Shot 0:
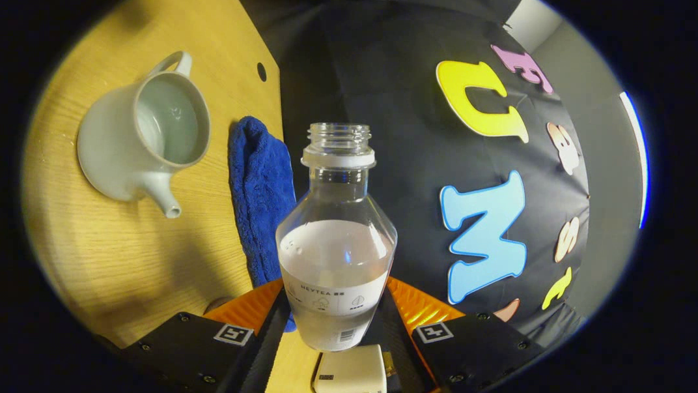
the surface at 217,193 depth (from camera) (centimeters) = 22.4
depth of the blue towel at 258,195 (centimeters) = 25.8
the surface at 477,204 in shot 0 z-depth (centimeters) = 42.6
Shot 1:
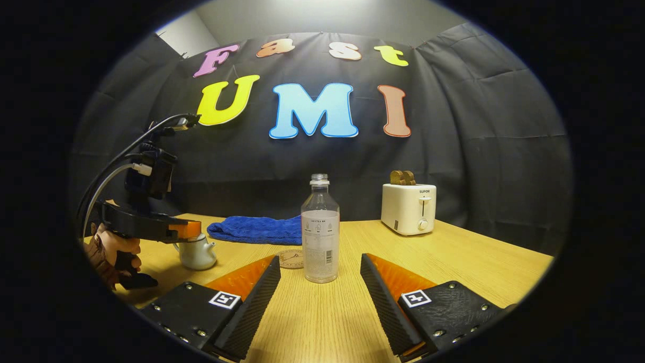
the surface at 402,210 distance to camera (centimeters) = 41.0
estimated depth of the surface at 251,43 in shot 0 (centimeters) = 35.7
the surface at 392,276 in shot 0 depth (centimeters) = 43.4
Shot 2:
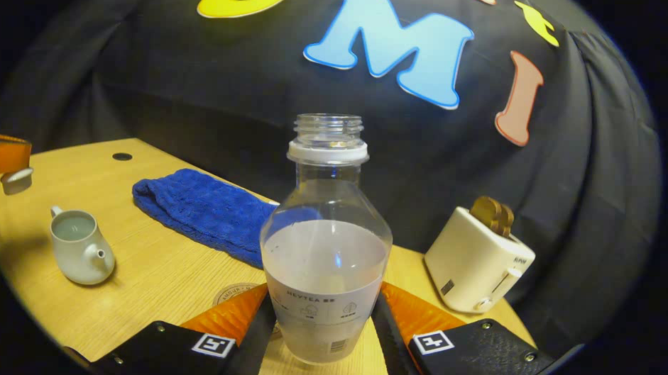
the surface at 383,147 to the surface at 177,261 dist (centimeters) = 42.2
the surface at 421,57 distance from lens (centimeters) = 37.5
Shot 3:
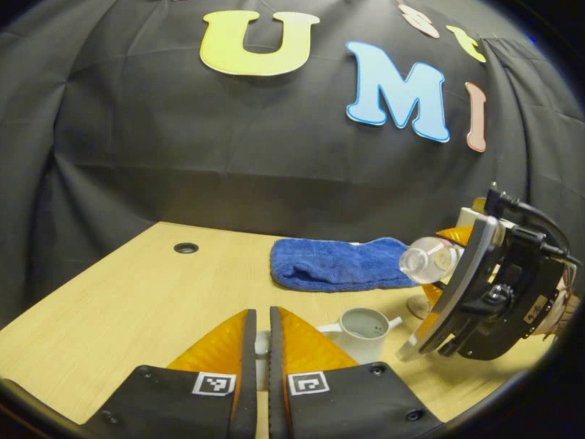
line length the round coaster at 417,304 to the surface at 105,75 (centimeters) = 103.3
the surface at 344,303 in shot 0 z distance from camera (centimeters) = 7.9
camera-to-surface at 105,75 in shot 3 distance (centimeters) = 37.5
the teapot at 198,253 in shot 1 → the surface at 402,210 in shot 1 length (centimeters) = 48.0
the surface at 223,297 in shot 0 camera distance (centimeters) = 18.1
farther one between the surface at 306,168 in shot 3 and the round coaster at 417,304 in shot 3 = surface at 306,168 in shot 3
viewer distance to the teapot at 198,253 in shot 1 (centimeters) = 20.9
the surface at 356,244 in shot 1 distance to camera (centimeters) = 39.4
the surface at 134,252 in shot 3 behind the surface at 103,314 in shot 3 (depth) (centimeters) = 20.2
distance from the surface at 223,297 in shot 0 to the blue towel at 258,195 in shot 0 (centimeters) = 15.8
